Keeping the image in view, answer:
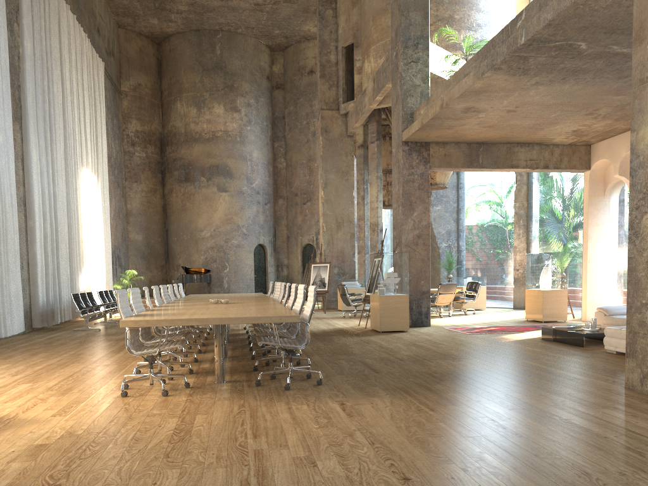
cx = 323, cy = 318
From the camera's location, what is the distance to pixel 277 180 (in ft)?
86.1

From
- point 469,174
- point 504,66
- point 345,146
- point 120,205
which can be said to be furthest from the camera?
point 469,174

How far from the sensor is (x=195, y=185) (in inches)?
945

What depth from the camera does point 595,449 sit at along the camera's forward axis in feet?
11.5

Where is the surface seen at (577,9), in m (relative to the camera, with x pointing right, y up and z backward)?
(2.65, 3.23, -5.81)

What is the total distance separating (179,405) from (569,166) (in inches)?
416

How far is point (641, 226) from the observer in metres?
5.01

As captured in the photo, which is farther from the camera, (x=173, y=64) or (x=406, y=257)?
(x=406, y=257)

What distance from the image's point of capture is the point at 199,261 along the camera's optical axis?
79.5 ft

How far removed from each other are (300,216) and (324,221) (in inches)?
295

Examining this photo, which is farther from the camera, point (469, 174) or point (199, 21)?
point (469, 174)

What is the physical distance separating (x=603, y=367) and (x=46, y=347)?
8.43 m

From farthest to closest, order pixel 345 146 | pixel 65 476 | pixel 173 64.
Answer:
pixel 173 64 → pixel 345 146 → pixel 65 476

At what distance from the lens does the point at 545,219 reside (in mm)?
33134

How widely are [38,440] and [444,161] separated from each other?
9.86 meters

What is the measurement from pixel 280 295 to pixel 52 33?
10128 millimetres

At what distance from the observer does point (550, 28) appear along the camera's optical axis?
6253 millimetres

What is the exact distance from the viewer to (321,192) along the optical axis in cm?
1837

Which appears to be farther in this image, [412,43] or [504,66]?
[412,43]

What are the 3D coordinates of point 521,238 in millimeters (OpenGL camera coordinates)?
(5887, 2388, -16608)

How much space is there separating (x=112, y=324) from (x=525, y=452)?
12290 millimetres

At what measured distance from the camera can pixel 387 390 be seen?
5408mm

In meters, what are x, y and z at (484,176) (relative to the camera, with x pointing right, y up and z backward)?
(13.50, 11.90, -46.82)
